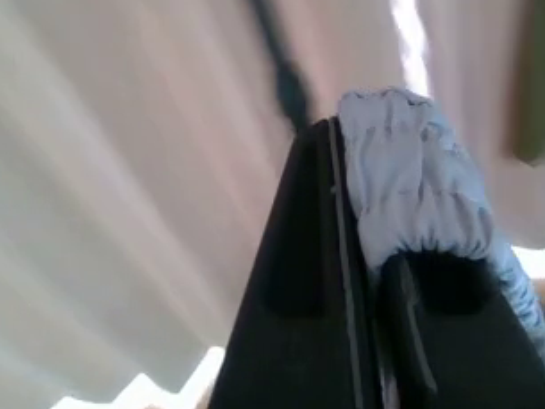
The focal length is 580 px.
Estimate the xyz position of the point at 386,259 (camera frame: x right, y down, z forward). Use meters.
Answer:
(0.017, 0.008, 0.088)

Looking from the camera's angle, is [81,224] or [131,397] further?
[131,397]

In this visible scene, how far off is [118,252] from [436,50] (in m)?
0.558

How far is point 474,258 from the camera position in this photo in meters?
0.088

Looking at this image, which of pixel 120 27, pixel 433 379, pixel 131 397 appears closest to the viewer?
pixel 433 379

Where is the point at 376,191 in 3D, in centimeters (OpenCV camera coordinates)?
(1.7, -0.2, 9.7)

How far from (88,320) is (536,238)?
833mm

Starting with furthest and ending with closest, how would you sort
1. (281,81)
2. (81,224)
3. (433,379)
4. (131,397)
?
(131,397)
(81,224)
(281,81)
(433,379)

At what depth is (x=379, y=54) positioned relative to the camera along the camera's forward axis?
687mm

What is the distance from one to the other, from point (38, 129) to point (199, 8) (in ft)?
0.806

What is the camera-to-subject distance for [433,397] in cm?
7.1

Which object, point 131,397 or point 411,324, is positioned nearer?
point 411,324

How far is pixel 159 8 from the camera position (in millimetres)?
623

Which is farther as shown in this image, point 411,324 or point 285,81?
point 285,81

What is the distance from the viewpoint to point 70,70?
2.057 ft

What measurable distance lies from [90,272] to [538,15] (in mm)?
733

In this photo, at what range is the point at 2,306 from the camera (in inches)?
37.01

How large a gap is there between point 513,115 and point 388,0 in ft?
0.951

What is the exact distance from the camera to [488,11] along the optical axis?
695 mm

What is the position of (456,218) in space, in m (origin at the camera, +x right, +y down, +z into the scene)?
(0.029, 0.002, 0.090)

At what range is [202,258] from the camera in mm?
959

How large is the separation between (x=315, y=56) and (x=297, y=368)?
0.673 metres

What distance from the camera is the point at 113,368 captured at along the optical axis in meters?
1.172
